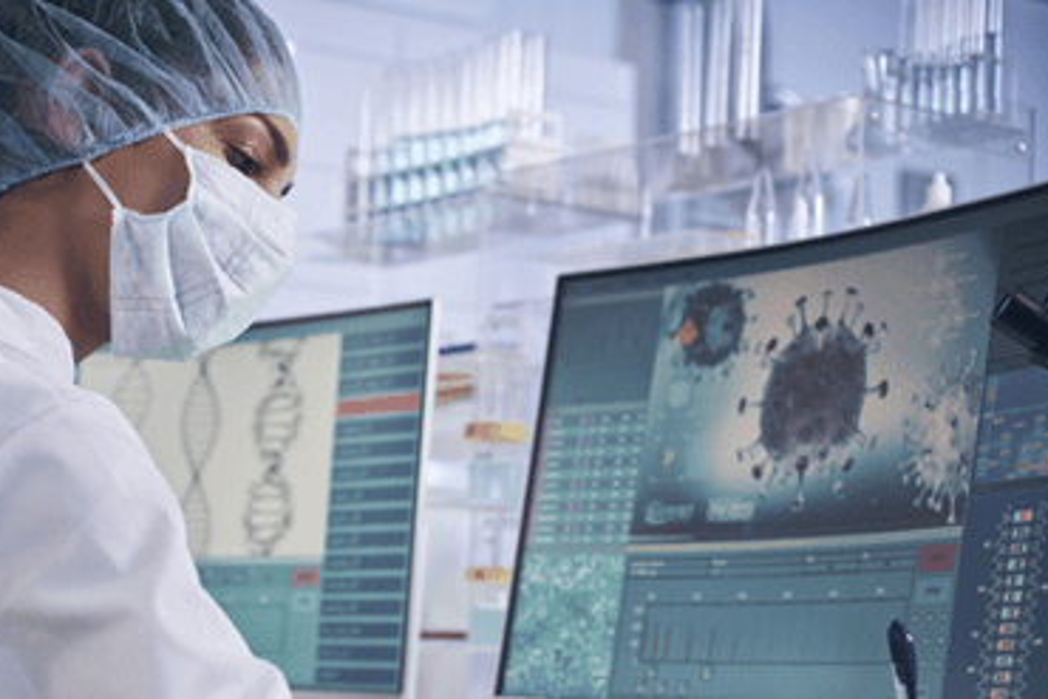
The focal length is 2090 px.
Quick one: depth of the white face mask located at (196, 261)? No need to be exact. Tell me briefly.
Roughly 46 in.
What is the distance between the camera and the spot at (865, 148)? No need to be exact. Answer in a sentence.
The depth is 90 in.
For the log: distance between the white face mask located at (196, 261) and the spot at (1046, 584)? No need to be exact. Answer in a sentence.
My estimate is 20 in.
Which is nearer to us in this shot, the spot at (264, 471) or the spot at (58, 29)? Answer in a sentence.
The spot at (58, 29) is nearer.
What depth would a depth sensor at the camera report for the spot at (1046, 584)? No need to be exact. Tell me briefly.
44 in.
